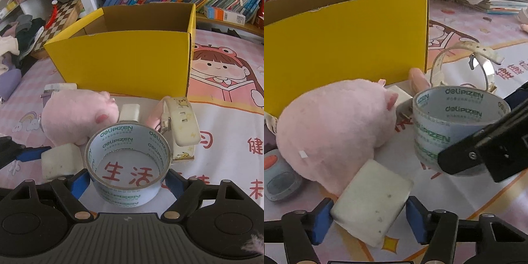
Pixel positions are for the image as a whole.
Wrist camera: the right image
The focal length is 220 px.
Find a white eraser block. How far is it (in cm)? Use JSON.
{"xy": [372, 205], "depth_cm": 14.5}
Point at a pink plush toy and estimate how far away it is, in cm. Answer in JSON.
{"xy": [335, 128], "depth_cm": 14.8}
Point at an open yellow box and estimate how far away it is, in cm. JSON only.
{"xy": [323, 43], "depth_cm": 20.1}
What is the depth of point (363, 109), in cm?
16.0
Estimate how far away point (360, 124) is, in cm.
15.8
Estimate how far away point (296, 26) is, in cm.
17.7
